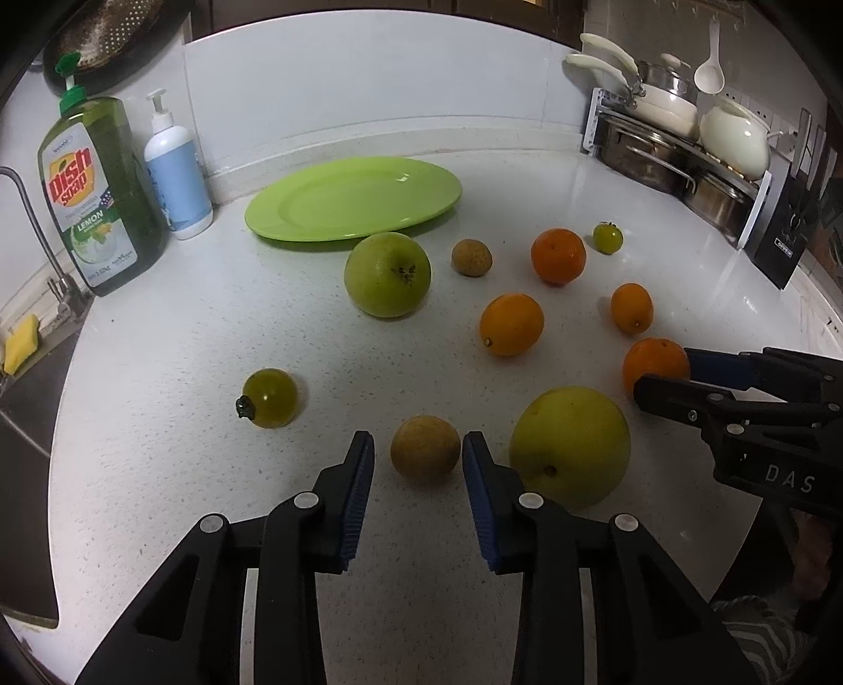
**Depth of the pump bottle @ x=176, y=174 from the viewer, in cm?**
It's 22.8 cm away.

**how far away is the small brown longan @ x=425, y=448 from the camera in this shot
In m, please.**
Depth: 0.117 m.

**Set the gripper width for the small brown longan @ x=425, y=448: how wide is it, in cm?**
2.7 cm or so.

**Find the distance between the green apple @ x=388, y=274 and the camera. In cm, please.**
16.5 cm.

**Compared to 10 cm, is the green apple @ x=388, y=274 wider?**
No.

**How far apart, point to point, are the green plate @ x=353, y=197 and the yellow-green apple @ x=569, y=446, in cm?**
Estimated: 31.2 cm.

